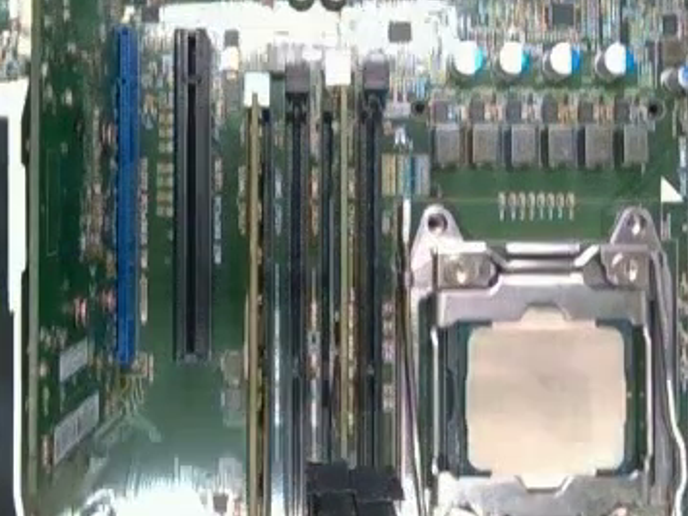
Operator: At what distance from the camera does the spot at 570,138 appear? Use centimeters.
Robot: Approximately 21.2 cm.
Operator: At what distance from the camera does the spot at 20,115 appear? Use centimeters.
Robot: Approximately 14.0 cm.
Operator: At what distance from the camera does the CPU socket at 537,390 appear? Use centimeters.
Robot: Approximately 21.3 cm.
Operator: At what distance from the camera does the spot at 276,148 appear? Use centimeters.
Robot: Approximately 20.9 cm.
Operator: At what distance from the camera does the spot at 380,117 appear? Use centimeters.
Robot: Approximately 20.6 cm.
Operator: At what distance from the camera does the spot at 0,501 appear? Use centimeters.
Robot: Approximately 14.4 cm.
